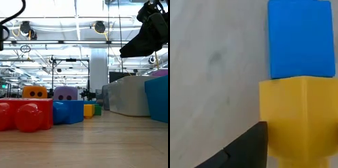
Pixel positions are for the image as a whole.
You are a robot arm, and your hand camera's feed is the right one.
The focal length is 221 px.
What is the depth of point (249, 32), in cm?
12.1
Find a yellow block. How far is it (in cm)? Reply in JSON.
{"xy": [301, 125], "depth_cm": 9.8}
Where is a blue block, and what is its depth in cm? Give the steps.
Pixel: (300, 30)
Edges: (268, 24), (332, 21)
Size in pixels = √((332 - 268)² + (24 - 21)²) = 64 px
Physical size ≈ 3.1 cm
Distance from the camera = focal length · physical size / size in pixels = 221 · 3.1 / 64 = 10.7 cm
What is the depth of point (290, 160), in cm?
10.2
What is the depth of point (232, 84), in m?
0.12
